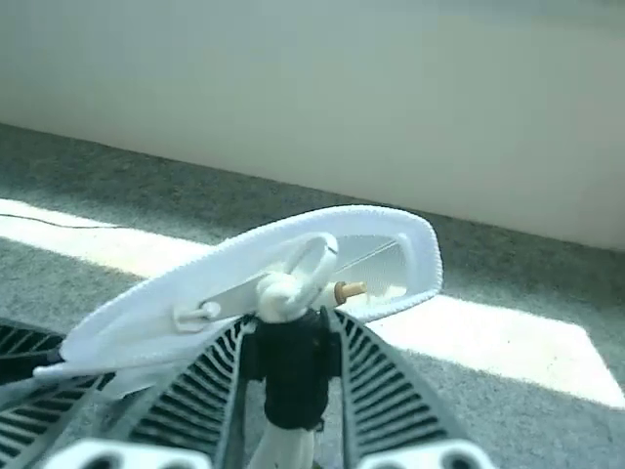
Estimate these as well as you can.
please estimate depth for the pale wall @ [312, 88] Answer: 43.5 centimetres
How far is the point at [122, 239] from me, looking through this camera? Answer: 40.0 centimetres
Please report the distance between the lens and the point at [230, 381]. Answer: 9.5 centimetres
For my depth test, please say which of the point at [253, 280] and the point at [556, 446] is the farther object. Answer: the point at [556, 446]
